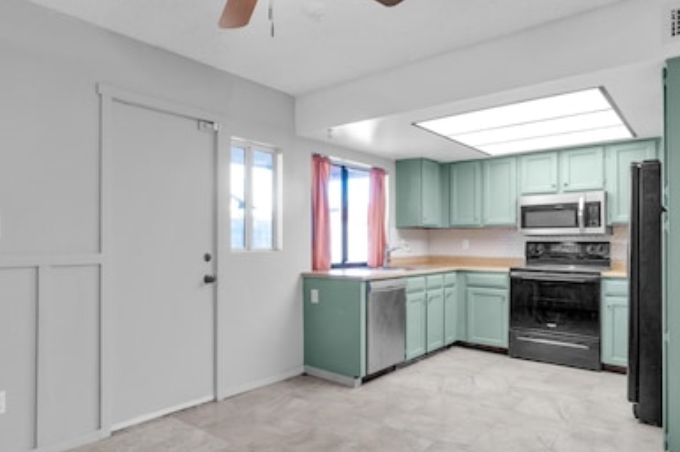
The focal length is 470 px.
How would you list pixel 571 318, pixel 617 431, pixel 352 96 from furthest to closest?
pixel 571 318 > pixel 352 96 > pixel 617 431

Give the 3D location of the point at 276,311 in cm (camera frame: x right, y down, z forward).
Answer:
(-57, 75, 405)

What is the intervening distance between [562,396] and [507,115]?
7.27 feet

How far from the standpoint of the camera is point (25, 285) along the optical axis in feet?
7.92

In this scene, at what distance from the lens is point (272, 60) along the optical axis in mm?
3443

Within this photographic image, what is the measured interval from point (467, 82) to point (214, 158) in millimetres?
1854

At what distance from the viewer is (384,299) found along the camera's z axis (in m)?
4.21

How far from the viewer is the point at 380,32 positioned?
3081 millimetres

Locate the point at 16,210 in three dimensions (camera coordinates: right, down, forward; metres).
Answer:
(-1.77, -0.08, 2.39)

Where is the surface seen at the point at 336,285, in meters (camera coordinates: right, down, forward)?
(-0.06, 0.52, 4.14)

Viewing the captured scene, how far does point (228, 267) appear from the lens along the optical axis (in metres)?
3.61

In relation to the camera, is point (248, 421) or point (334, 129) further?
point (334, 129)

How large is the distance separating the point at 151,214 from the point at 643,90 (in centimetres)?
329

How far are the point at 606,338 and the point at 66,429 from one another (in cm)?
449

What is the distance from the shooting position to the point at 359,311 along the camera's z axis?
3970 mm

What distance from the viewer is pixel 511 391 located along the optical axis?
3.96 meters

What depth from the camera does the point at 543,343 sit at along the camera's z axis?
4.88 metres

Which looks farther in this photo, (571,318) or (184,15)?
(571,318)

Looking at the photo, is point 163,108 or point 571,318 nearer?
point 163,108

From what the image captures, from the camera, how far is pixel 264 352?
392cm

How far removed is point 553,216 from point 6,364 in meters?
4.95

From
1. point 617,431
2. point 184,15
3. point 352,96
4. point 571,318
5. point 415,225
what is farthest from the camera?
point 415,225

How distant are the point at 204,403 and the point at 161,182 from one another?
1.66m
